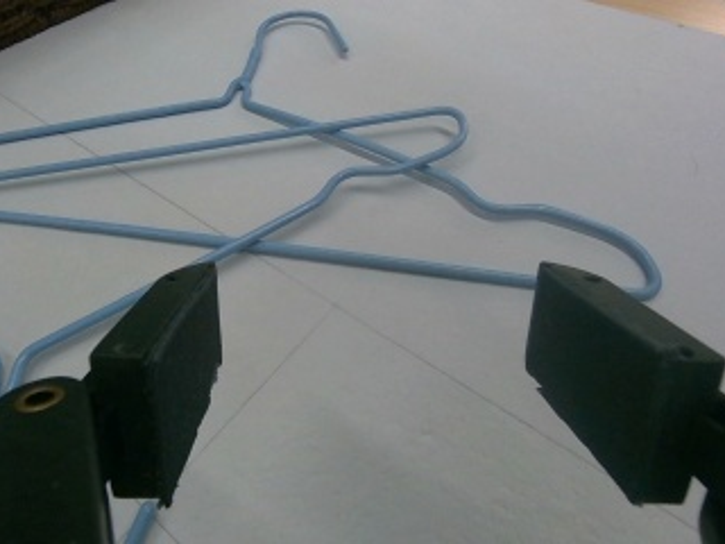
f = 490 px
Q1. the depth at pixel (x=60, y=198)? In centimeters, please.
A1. 21.9

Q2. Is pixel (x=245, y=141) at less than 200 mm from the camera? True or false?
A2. False.

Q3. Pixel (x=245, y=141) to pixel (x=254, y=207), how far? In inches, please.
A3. 1.8

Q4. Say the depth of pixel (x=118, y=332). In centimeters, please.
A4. 7.0

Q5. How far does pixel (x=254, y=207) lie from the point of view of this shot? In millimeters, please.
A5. 218

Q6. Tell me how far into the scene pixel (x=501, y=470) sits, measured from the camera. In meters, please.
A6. 0.153

